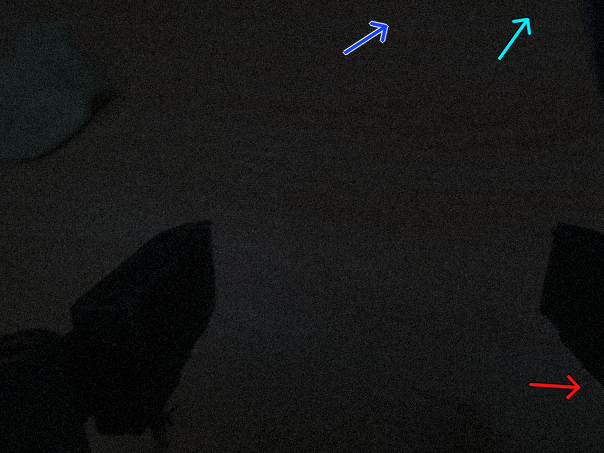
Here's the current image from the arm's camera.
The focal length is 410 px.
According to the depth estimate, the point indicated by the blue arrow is 25.8cm from the camera.
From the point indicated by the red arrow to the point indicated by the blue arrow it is 22.9cm.
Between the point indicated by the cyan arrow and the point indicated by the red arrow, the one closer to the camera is the point indicated by the red arrow.
